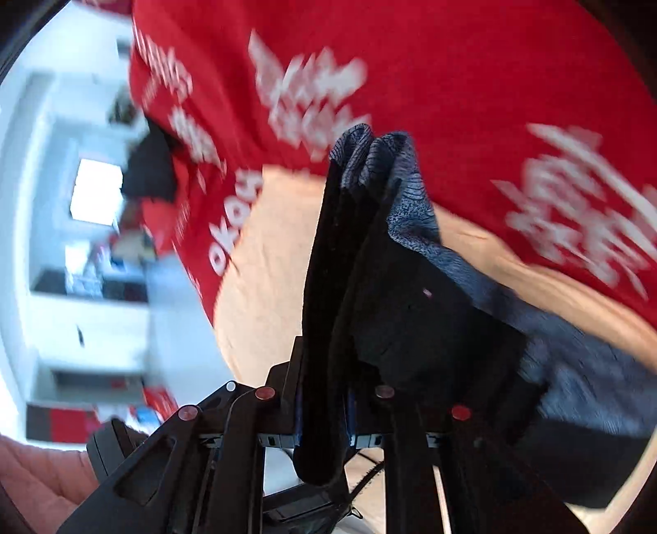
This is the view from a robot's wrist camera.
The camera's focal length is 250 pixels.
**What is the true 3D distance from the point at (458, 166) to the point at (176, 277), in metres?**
2.974 m

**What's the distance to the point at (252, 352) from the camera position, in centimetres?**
51.5 cm

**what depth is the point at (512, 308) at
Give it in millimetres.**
205 mm

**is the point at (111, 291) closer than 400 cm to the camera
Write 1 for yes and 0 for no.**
1

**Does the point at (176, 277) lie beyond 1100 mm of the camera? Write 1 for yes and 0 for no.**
1

